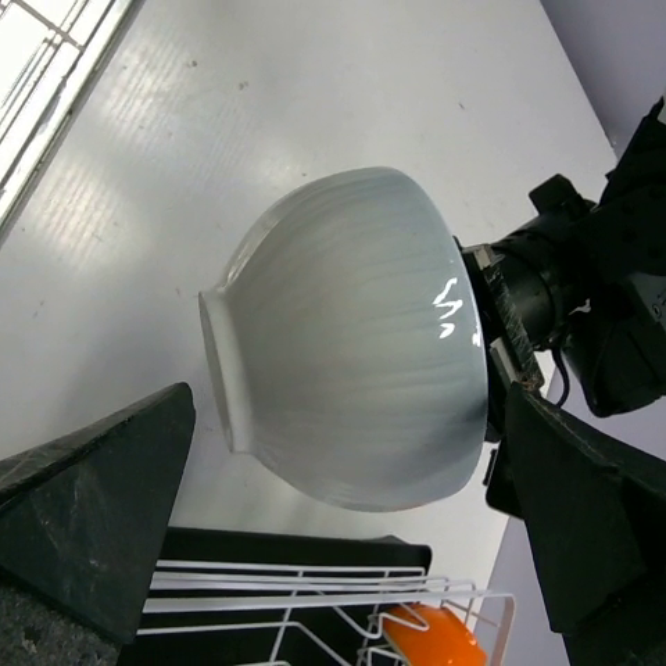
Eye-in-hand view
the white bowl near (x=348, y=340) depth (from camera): 140 millimeters
